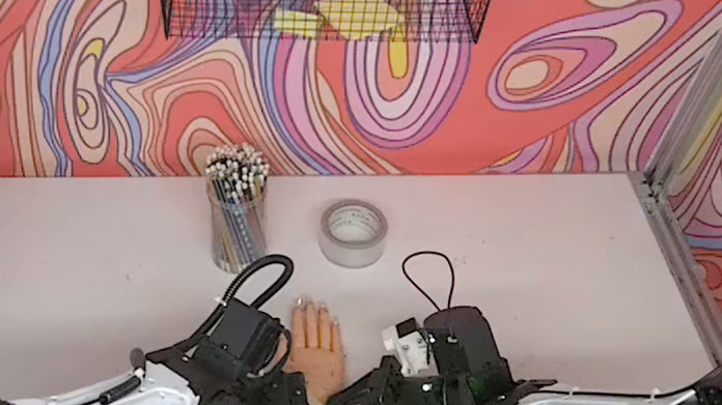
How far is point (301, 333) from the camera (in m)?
1.03
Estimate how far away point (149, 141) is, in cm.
121.0
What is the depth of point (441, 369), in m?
0.79
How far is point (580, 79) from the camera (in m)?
1.14
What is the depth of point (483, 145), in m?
1.23
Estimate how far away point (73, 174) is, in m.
1.25
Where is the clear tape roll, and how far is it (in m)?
(351, 232), 1.151 m
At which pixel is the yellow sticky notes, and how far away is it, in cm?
(361, 15), 93.3 cm
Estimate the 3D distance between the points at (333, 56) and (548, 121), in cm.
36.6
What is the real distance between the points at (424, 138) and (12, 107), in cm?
64.5
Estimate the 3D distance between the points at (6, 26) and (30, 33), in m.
0.03
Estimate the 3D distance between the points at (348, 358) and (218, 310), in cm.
31.9
